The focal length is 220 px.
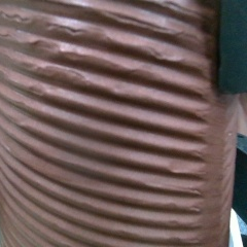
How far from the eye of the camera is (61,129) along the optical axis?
0.050 meters

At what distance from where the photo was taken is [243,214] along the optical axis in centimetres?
7.9

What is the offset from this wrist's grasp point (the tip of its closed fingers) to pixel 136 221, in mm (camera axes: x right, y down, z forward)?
(12, 17, -58)

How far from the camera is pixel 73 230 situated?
2.16 inches

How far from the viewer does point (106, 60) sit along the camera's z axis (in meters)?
0.047

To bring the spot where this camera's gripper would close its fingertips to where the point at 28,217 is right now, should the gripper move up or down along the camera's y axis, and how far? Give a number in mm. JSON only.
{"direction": "down", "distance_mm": 20}

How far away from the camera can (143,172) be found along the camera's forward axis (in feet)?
0.172

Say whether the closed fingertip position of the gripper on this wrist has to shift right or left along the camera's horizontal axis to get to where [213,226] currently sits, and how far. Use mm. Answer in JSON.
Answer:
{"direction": "right", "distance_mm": 31}

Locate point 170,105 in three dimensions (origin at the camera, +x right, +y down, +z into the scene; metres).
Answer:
(0.010, -0.004, 0.050)

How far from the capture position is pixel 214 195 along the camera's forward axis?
5.9 centimetres

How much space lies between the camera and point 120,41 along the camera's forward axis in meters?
0.046

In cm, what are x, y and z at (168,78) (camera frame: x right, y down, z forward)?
(0.9, -0.9, 4.9)

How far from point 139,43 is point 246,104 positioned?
0.138m

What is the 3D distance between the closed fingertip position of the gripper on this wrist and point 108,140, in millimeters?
63

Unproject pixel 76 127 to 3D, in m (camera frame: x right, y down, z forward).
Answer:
(-0.011, 0.001, 0.050)

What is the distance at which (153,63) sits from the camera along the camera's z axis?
4.8cm

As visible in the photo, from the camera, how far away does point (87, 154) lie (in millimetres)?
51

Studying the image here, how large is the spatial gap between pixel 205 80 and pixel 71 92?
2.9 cm

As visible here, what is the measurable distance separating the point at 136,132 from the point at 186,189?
0.019 meters
